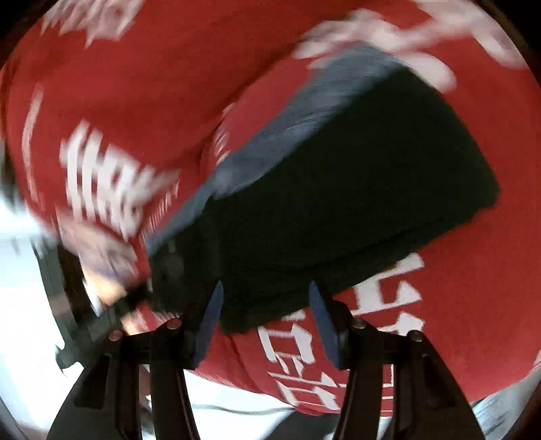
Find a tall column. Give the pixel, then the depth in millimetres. no tall column in this image
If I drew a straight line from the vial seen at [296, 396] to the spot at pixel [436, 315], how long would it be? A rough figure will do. not in this picture
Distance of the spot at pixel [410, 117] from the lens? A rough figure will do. 117 millimeters
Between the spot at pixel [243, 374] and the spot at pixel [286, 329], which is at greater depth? the spot at pixel [243, 374]
